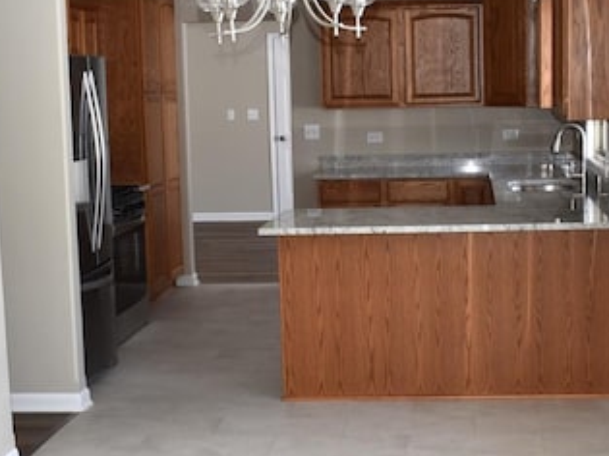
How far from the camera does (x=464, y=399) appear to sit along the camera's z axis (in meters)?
6.19

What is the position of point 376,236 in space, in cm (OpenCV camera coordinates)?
(35, 4, 617)

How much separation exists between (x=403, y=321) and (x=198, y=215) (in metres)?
7.26

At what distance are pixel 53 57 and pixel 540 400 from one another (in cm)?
281

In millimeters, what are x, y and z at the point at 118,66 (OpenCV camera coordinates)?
(-1266, -1102, 8829)

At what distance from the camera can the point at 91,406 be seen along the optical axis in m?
6.30

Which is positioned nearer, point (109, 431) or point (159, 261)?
point (109, 431)

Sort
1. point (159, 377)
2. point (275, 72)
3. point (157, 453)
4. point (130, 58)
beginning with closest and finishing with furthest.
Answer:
point (157, 453), point (159, 377), point (130, 58), point (275, 72)

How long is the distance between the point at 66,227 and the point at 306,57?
4261mm

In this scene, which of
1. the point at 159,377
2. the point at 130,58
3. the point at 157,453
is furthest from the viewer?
the point at 130,58

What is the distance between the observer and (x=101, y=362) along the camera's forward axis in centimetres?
693

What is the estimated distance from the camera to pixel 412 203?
30.9 feet

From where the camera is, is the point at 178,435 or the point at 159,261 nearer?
the point at 178,435

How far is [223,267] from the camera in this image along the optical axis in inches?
417

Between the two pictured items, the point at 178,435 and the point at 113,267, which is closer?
the point at 178,435

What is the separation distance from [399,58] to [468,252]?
12.0 ft

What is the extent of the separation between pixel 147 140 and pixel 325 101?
152cm

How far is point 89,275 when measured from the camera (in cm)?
681

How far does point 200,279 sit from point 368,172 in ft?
5.25

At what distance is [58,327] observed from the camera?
6.16 m

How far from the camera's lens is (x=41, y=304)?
242 inches

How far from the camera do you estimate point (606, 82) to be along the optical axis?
6.09 metres

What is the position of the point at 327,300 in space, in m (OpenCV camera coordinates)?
(0.11, 0.36, 6.25)
